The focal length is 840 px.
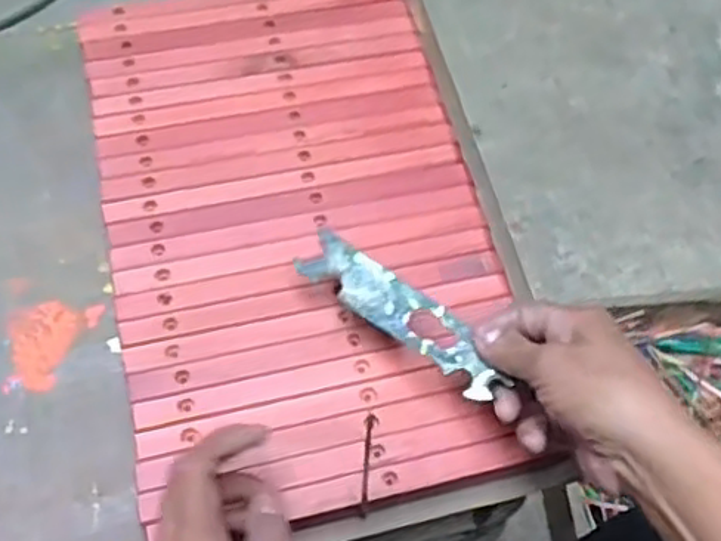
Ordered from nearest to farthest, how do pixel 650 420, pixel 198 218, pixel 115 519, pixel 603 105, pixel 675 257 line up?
pixel 650 420 → pixel 115 519 → pixel 198 218 → pixel 675 257 → pixel 603 105

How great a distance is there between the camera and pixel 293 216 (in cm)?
51.5

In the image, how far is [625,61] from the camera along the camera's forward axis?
104.8cm

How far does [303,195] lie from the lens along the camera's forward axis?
52.3 centimetres

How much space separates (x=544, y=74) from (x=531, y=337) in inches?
27.56

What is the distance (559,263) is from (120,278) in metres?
0.560

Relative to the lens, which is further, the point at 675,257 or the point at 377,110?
the point at 675,257

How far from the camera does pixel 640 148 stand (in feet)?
3.267

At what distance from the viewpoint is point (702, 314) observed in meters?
0.831

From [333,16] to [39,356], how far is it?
0.298 m

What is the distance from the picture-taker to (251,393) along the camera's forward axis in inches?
18.32

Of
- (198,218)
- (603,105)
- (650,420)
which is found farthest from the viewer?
(603,105)

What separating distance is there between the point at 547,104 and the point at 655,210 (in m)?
0.190

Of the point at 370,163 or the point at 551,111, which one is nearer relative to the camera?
the point at 370,163

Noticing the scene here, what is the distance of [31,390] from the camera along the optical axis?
19.04 inches

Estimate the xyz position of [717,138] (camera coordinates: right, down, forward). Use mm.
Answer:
(430, -159, 998)

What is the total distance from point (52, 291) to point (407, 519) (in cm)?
25.1

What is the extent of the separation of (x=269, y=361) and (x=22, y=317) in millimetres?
154

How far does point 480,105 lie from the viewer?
1.037 meters

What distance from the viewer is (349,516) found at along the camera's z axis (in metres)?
0.450

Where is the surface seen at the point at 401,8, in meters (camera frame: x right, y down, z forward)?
(0.029, -0.187, 0.599)

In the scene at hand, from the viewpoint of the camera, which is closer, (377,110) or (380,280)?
(380,280)

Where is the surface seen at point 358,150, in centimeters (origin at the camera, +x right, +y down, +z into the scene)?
(-0.1, -7.7, 54.2)
